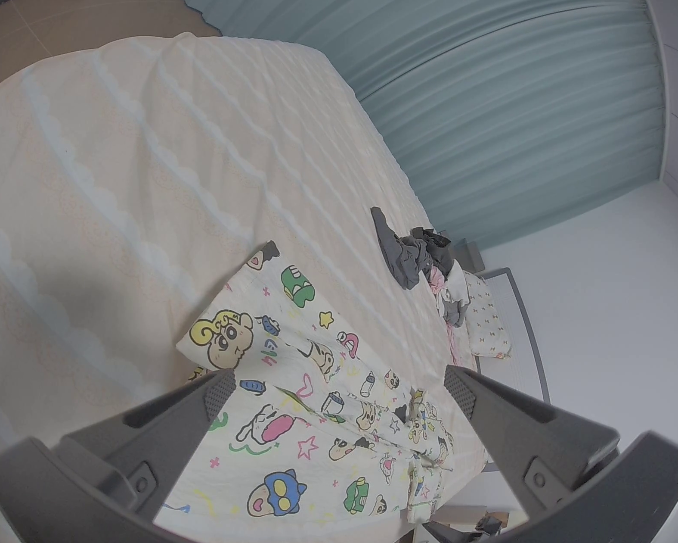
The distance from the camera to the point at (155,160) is 14.6 centimetres.
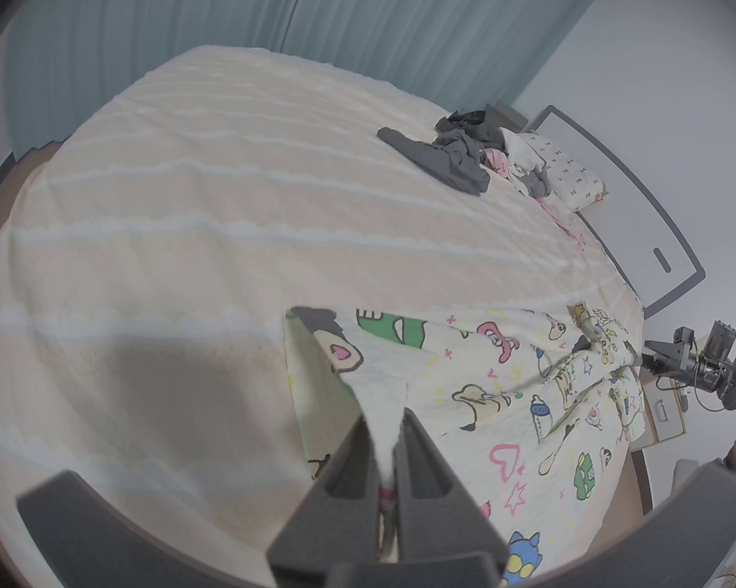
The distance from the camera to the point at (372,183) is 25.2 centimetres.
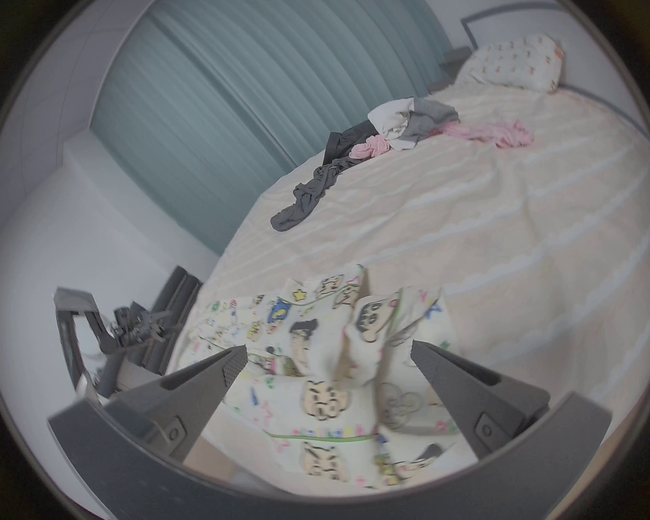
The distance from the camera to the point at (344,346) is 14.1 centimetres.
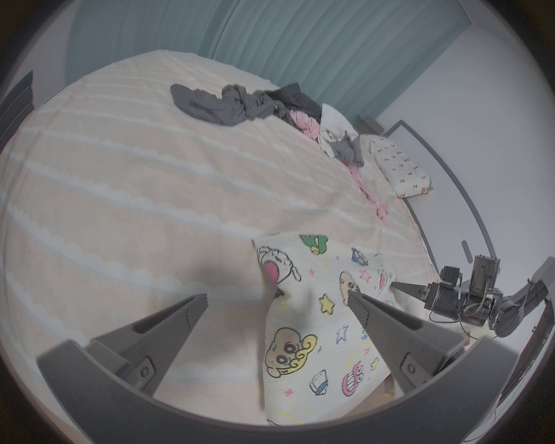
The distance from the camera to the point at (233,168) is 22.6 centimetres.
